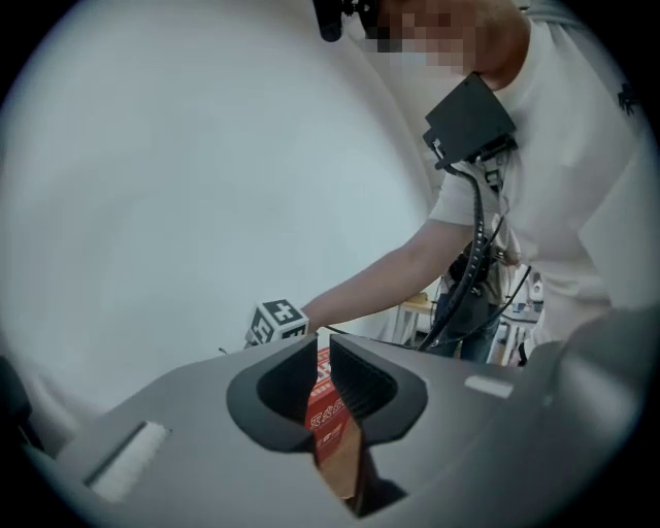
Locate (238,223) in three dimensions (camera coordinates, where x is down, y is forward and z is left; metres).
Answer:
(-0.119, 0.432, 0.285)

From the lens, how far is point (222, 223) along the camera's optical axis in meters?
0.394

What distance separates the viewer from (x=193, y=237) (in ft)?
1.091

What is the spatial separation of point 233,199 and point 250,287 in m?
0.280

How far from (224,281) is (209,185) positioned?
28.6 cm

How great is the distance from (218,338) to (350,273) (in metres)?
0.672

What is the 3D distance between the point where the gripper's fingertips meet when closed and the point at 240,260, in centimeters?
43.7

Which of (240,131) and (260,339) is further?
(240,131)

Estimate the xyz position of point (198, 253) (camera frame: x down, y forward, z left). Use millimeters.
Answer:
(-23, 344, 357)

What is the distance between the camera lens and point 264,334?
0.215m

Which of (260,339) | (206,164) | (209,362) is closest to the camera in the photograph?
(209,362)

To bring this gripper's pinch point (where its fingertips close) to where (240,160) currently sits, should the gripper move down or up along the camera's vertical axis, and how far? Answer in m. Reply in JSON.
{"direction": "up", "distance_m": 0.390}

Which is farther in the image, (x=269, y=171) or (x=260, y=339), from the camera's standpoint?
(x=269, y=171)

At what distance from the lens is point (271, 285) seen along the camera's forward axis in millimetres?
516

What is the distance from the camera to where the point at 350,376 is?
3.21 inches

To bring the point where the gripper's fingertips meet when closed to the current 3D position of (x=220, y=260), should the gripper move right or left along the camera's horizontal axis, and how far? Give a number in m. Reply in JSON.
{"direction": "left", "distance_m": 0.325}

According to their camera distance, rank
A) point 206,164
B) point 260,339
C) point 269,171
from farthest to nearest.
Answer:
1. point 269,171
2. point 206,164
3. point 260,339

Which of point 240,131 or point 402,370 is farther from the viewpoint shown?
point 240,131

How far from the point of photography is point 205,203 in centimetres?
35.3

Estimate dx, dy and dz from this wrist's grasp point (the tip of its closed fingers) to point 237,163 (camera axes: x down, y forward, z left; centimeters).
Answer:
(-37.4, 30.2, 31.2)

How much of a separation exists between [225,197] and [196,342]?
430mm

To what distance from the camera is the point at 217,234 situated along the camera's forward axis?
1.257 ft

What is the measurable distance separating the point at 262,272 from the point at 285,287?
0.105 m

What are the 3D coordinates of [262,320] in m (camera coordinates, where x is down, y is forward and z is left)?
(0.090, 0.218, 0.105)

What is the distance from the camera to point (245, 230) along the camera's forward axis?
17.68 inches

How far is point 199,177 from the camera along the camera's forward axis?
331 millimetres

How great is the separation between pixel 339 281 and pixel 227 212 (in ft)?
1.901
